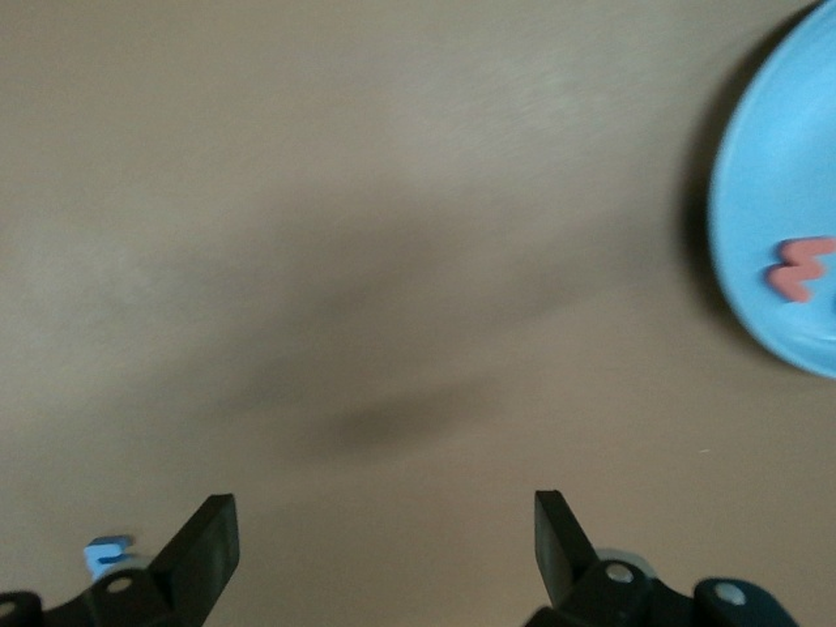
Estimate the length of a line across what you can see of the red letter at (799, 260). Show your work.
Physical span ≈ 3.2 cm
Opposite edges: (782, 295), (812, 238)
Apparent span = √((812 − 782)² + (295 − 238)²) = 64 px
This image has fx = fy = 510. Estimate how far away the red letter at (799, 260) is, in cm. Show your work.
Distance from the camera = focal length × physical span / apparent span = 510 × 3.2 / 64 = 25.5 cm
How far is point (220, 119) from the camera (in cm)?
25.6
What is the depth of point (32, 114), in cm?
25.9
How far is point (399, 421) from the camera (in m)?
0.297
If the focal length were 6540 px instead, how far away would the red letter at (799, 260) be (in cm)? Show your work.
Distance from the camera = focal length × physical span / apparent span = 6540 × 3.2 / 64 = 327.0 cm
